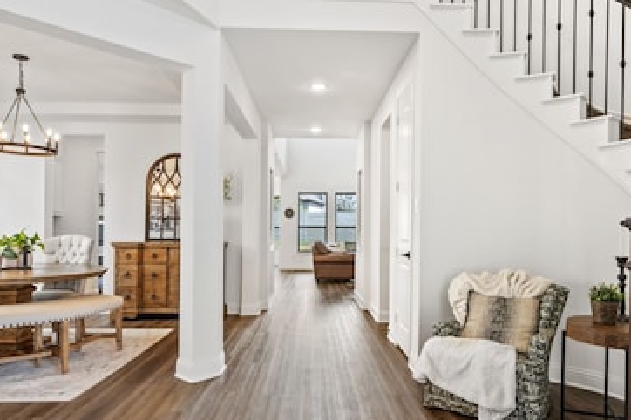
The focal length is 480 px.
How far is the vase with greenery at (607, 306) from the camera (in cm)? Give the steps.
Endpoints: (606, 282), (606, 325)
Actual size ≈ 22.8 cm
Size in the image = 325 - 282 = 43 px
Distance from the camera = focal length × actual size / size in the image = 480 × 22.8 / 43 = 254.5 cm
